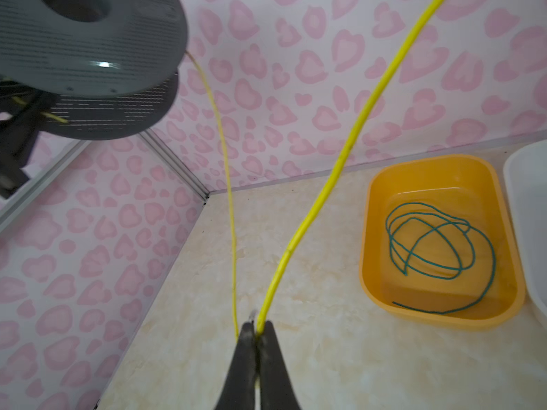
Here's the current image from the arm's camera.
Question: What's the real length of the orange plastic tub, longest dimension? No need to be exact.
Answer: 25 cm

